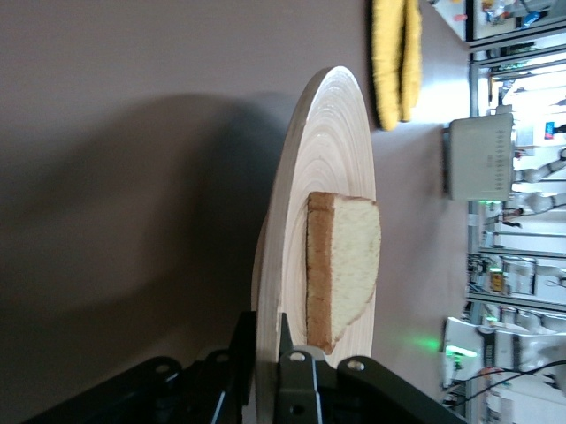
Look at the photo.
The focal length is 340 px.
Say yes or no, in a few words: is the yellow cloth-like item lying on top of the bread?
No, it's on the table.

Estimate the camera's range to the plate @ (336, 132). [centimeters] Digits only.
25.5

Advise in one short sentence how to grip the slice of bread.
Grip it gently by the crust so the soft slice isn't squashed or torn.

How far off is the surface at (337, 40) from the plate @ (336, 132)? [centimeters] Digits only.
19.3

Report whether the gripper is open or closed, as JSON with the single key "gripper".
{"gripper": "open"}

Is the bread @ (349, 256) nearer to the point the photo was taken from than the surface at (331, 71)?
no

